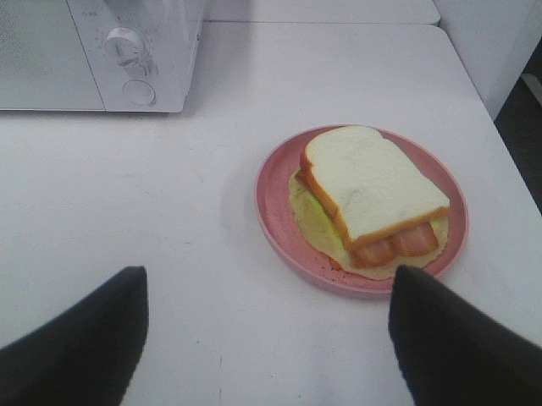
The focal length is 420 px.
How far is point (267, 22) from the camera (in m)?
0.688
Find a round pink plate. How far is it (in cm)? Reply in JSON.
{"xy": [272, 192], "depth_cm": 44.6}
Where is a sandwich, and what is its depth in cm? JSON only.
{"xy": [366, 207], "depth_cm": 38.4}
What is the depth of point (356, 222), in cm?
37.4
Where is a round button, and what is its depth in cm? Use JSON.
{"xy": [140, 93], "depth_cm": 49.3}
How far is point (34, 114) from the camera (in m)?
0.534
